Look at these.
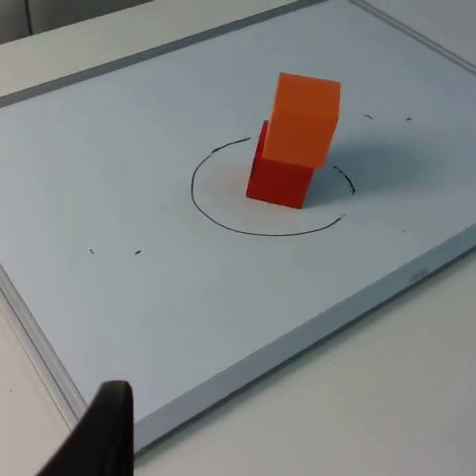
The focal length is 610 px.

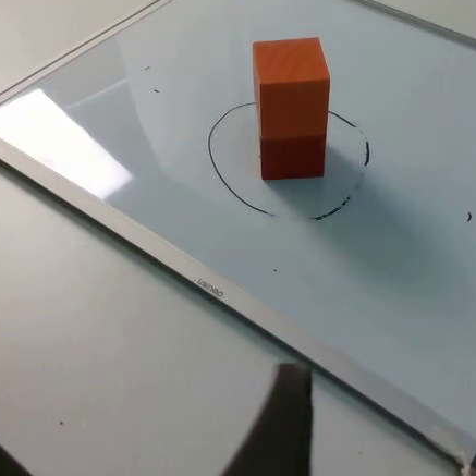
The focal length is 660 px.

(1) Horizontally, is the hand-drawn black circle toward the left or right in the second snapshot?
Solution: right
